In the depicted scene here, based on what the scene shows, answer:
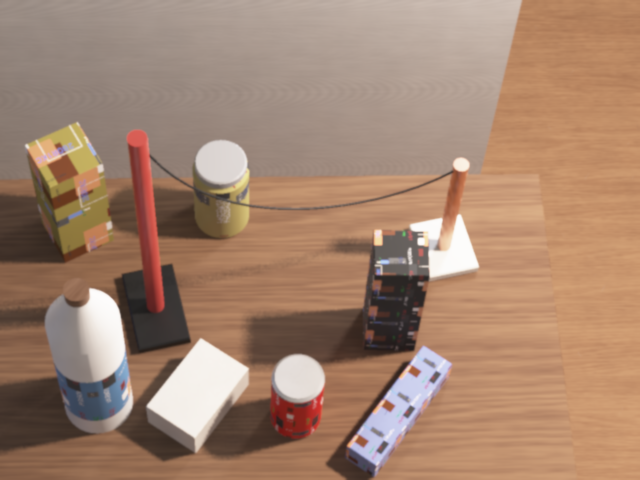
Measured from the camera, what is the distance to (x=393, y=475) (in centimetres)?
201.0

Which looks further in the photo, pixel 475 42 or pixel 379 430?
pixel 475 42

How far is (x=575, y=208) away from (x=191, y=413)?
4.239ft

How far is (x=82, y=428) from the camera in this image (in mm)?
2019

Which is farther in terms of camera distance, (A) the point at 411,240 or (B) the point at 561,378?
(B) the point at 561,378

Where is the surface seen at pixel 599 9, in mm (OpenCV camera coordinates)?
(592, -488, 3310)

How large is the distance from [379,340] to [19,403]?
47.8cm

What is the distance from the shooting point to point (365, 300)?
6.827 ft

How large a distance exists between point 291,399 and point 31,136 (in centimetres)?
97.7

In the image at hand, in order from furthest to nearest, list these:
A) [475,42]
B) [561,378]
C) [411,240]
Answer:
[475,42]
[561,378]
[411,240]

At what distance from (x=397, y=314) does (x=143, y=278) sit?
14.19 inches

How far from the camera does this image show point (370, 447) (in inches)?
78.12

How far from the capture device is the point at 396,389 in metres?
2.03

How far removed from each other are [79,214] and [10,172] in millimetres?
773

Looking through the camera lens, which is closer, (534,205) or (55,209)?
(55,209)

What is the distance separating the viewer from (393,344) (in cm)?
208.2

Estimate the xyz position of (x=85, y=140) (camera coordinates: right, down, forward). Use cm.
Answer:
(-30.2, -12.8, 201.4)

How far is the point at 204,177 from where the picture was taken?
6.744 feet

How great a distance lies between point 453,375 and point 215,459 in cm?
33.6

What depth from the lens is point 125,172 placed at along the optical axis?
2810 mm

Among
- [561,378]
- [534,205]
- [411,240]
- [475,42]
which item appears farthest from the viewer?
[475,42]

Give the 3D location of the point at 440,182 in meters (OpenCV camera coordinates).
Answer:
(0.172, -0.082, 2.236)

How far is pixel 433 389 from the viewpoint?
6.657ft
